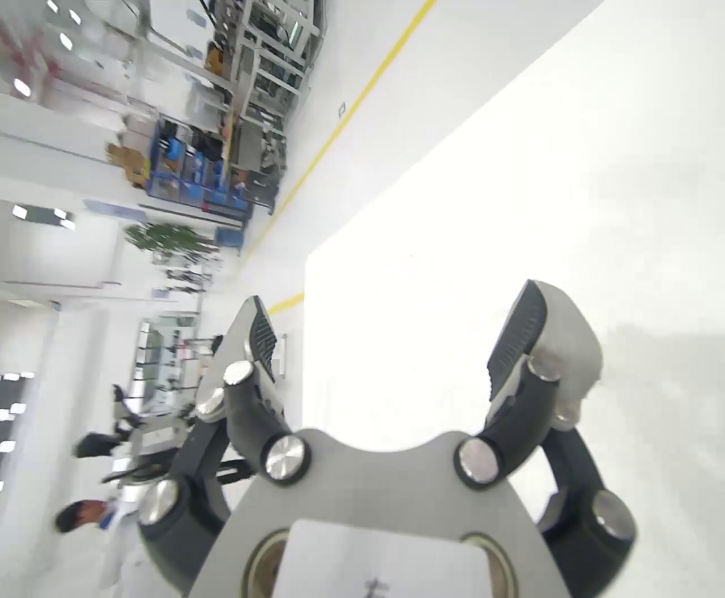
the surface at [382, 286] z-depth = 1.8 feet
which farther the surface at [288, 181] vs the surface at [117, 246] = the surface at [117, 246]
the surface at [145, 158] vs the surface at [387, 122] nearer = the surface at [387, 122]
